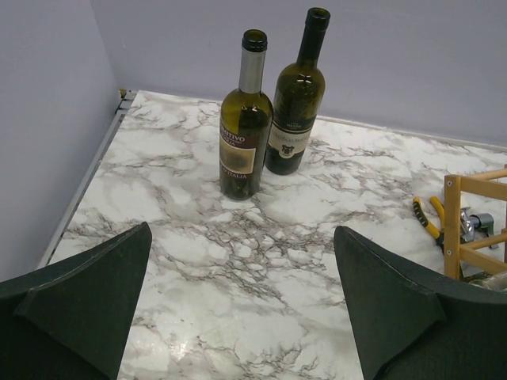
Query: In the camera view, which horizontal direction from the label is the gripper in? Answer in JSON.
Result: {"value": "right"}
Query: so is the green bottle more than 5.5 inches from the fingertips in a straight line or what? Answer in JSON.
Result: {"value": true}
